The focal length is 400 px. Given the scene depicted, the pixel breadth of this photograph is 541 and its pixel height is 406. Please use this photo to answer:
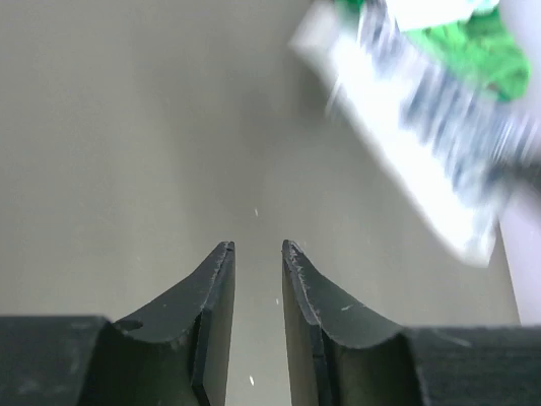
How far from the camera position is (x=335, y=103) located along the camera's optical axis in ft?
1.843

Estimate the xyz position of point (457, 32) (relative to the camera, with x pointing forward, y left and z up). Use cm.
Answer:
(71.8, -33.6, 30.6)

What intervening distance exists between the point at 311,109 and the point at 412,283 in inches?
11.71

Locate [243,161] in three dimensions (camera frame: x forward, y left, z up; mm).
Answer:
(465, 32, 48)

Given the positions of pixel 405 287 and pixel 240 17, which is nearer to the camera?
pixel 240 17

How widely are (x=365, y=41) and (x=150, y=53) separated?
0.247 m

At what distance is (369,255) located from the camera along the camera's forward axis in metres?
0.555

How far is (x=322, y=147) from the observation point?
0.536 meters

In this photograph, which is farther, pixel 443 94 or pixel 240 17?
pixel 240 17

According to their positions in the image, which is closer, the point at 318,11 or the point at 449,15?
the point at 318,11

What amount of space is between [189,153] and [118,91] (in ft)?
0.313

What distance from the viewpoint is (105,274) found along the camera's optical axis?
36.5 cm

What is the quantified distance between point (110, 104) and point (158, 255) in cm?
16.0

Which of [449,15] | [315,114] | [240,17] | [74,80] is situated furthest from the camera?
[449,15]

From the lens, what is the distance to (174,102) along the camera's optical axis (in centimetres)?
42.8

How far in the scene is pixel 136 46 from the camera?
0.413 meters

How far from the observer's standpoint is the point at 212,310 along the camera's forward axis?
0.277ft

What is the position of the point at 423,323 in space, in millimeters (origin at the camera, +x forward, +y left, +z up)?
(595, -227, -178)

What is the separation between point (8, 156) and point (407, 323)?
21.02 inches

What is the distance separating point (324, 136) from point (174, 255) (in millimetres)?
262

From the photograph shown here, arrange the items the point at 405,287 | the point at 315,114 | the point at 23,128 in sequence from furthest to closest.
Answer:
the point at 405,287 > the point at 315,114 > the point at 23,128

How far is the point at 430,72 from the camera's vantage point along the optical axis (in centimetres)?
26.5

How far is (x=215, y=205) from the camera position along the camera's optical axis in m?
0.438
